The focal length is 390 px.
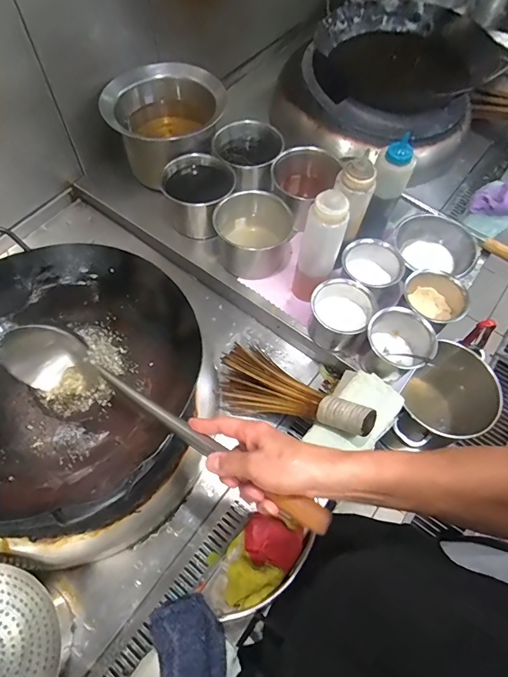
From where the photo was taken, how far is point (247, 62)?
1.288 meters

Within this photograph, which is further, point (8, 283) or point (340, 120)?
point (340, 120)

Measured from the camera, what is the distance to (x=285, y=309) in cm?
79.3

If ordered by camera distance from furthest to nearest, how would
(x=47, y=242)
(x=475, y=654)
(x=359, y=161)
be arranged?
(x=47, y=242)
(x=359, y=161)
(x=475, y=654)

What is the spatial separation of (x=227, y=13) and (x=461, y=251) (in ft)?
3.209

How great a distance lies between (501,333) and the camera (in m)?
1.777

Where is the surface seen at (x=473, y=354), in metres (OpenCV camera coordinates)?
(0.536, 0.042, 0.974)

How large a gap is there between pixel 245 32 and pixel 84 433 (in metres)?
1.263

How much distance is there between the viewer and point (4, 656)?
523 millimetres

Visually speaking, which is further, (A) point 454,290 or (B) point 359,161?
(A) point 454,290

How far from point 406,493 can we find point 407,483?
11 millimetres

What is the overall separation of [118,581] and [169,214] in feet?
2.419

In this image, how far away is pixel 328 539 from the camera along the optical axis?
1.969 feet

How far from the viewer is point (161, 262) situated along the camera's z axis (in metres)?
0.923

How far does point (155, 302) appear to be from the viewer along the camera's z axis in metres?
0.657

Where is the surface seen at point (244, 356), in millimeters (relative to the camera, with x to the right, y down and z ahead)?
(-20, 37, 753)

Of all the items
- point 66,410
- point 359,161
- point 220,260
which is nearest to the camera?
point 66,410

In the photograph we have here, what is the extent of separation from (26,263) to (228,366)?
39.2 centimetres

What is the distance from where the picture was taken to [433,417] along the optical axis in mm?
1160

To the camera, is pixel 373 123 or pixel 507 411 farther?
pixel 507 411

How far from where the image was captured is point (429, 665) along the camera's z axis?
0.247 metres

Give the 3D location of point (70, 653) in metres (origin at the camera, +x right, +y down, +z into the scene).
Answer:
(-0.280, 0.481, 0.563)

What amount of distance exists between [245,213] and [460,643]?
2.375ft
